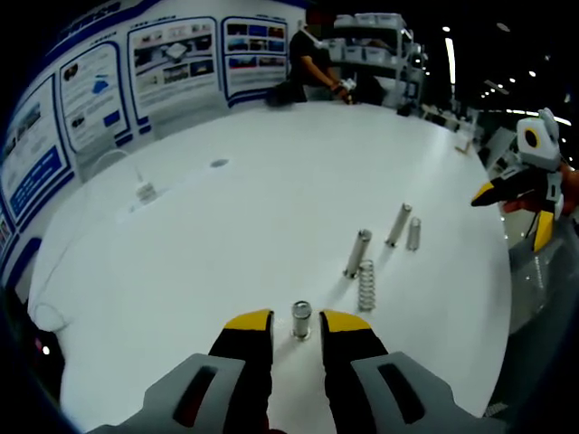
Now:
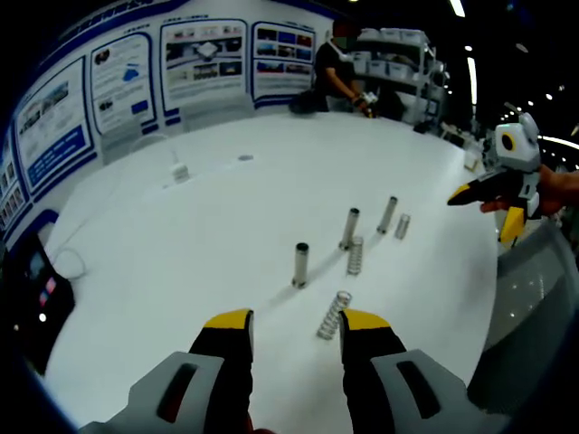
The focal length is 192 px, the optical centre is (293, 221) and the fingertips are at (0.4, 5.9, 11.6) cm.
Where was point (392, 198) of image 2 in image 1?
[403, 208]
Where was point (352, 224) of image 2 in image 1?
[361, 250]
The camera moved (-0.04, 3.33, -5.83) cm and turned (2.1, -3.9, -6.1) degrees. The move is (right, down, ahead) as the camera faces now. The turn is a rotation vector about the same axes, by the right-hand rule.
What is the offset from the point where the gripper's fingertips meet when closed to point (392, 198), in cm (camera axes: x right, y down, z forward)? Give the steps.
In image 1: (403, 208)
Lens distortion: significant, but it mostly cancels in the depth
Corrected for the turn = (403, 208) rotated by (-2.1, 3.9, 6.1) degrees = (421, 228)
Disparity in y = 228 - 198 = 30 px
Pixels from centre = 228 - 221 = 7 px
Depth = (focal length * move down - pixels from centre * move ahead) / disparity = (192 * 3.33 - 7 * (-5.83)) / 30 = (639.36 - (-40.81)) / 30 = 680.17 / 30 = 22.7 cm
Right of the camera: about 13.0 cm
Down from the camera: about -3.0 cm
From the fingertips = (right, down, depth) - fingertips = (13.0, -3.0, 22.7) - (0.4, 5.9, 11.6) = (12.6, -8.9, 11.1) cm
Between the fingers? no
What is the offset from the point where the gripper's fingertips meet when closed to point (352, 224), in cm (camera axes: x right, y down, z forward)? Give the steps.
In image 1: (361, 250)
Lens distortion: small
Corrected for the turn = (361, 250) rotated by (-2.1, 3.9, 6.1) degrees = (373, 266)
Disparity in y = 266 - 224 = 42 px
Pixels from centre = 266 - 221 = 45 px
Depth = (focal length * move down - pixels from centre * move ahead) / disparity = (192 * 3.33 - 45 * (-5.83)) / 42 = (639.36 - (-262.35)) / 42 = 901.71 / 42 = 21.5 cm
Right of the camera: about 6.9 cm
Down from the camera: about 0.3 cm
From the fingertips = (right, down, depth) - fingertips = (6.9, 0.3, 21.5) - (0.4, 5.9, 11.6) = (6.5, -5.6, 9.9) cm
Between the fingers? no
